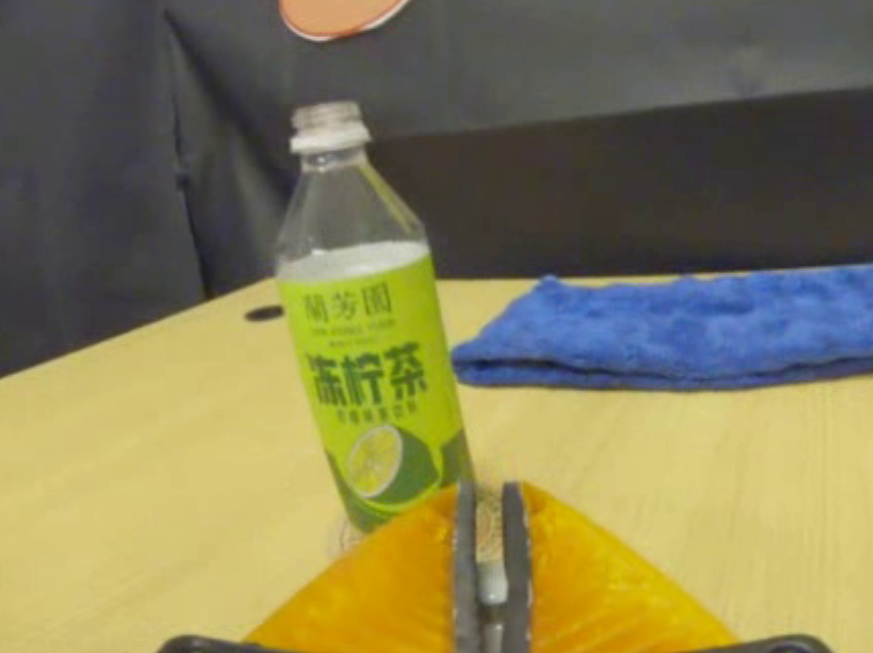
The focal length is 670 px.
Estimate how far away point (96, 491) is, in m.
0.33
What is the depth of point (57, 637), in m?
0.19
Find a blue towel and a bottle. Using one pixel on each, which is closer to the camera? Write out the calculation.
Blue towel: at (747, 330), depth ≈ 40.4 cm
Bottle: at (351, 243), depth ≈ 21.9 cm
Depths: 21.9 < 40.4
Closer to the camera: bottle
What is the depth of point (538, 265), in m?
0.72
